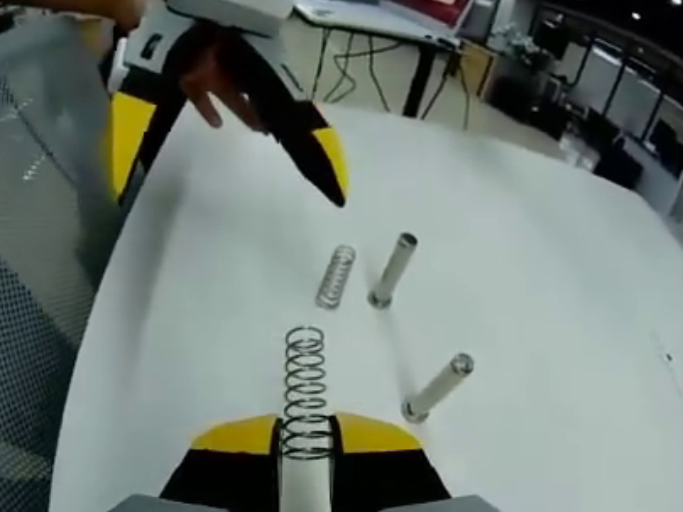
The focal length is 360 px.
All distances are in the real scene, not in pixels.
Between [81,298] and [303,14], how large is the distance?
50.1 centimetres

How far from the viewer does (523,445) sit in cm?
18.9

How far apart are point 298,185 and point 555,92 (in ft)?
17.756

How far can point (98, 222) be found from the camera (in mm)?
232

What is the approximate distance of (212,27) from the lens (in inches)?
6.95

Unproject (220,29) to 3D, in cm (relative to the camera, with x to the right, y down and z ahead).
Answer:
(-7.0, -14.2, 18.1)

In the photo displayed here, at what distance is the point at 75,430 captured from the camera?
0.128m

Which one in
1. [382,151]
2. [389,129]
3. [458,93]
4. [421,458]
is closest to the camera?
[421,458]

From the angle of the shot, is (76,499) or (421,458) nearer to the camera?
(421,458)

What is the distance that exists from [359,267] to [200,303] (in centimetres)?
12.0

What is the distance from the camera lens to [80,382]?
0.484 ft

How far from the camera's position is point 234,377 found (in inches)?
7.14

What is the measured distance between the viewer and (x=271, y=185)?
327 millimetres

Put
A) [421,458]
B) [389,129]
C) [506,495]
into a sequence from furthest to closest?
[389,129] > [506,495] > [421,458]

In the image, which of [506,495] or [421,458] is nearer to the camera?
[421,458]

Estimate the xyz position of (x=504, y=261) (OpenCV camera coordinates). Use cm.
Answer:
(16.4, 0.4, 33.4)

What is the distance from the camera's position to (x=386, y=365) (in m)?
0.213

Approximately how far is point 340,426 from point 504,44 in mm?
5609

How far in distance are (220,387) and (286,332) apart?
0.054m

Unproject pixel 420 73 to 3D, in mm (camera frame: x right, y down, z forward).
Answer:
(195, -424, 751)

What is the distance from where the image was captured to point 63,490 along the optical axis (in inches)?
4.05

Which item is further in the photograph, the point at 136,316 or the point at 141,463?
the point at 136,316

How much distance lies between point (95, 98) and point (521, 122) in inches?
208.52
